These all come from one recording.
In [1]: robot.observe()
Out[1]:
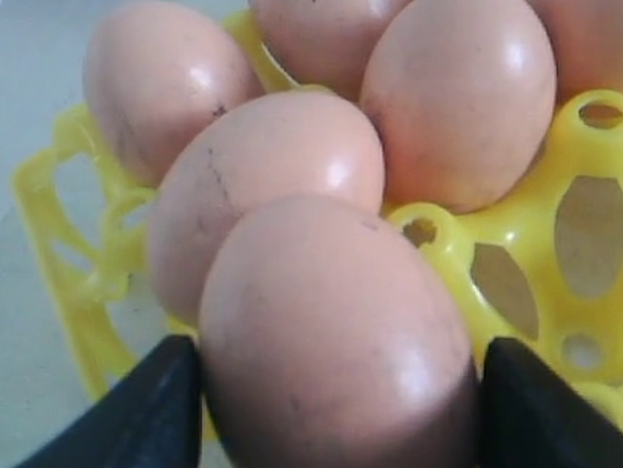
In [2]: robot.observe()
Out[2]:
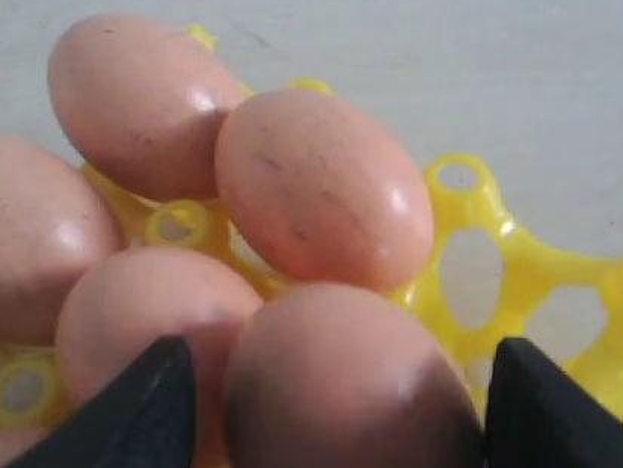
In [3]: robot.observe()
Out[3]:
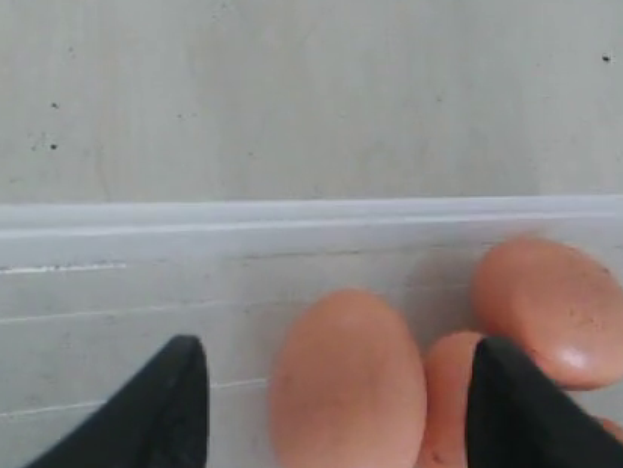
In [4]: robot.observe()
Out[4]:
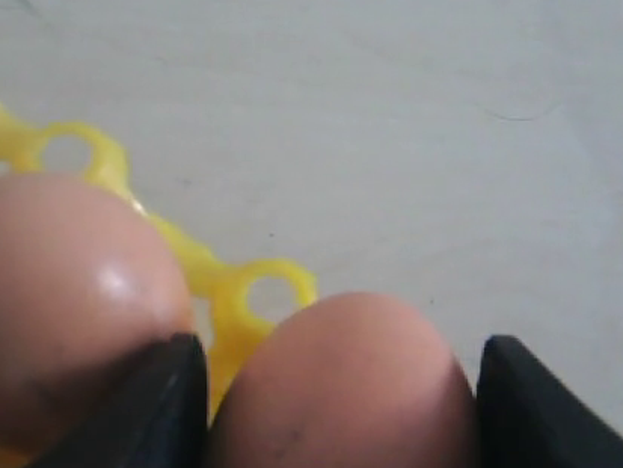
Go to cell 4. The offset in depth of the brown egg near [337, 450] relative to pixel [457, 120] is -0.112 metres.
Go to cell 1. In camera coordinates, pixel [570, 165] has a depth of 0.160 metres.
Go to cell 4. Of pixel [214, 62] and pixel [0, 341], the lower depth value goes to pixel [0, 341].
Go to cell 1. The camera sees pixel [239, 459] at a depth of 0.111 metres.
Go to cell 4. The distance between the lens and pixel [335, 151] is 0.199 metres.
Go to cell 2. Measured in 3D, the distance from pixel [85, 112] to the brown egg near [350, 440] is 0.108 metres.
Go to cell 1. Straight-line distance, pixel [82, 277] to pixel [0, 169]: 0.072 metres.
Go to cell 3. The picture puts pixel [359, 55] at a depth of 0.258 metres.
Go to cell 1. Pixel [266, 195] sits 0.137 metres from the camera.
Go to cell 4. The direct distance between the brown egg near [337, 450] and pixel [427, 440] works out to 0.012 metres.
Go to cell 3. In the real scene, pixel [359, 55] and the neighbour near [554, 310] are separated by 0.110 metres, point to point.
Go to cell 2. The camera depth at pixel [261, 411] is 0.116 metres.
